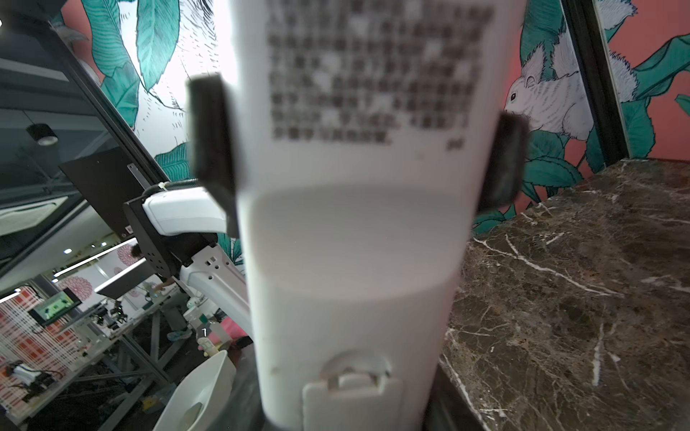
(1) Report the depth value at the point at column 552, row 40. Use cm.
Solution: About 53.5 cm
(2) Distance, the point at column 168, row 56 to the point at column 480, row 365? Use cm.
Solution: About 84.1 cm
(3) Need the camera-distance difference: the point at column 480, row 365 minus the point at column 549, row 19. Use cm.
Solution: About -17.3 cm
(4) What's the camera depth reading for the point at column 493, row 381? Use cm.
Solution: About 32.5 cm
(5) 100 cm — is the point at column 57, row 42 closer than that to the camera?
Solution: Yep
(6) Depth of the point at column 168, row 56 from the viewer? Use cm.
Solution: About 55.4 cm
